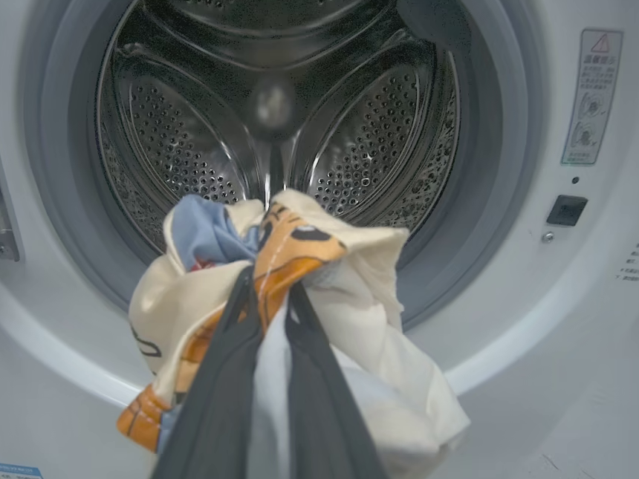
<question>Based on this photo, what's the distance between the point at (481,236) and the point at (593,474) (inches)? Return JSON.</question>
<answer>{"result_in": 25.2}</answer>
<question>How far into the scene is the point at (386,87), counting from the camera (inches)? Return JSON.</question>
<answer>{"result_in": 21.6}</answer>
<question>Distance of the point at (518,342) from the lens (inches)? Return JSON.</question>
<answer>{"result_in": 12.8}</answer>
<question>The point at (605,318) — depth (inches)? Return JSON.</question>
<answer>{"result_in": 12.4}</answer>
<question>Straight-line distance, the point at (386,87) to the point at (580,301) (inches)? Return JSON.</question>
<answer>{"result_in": 15.0}</answer>
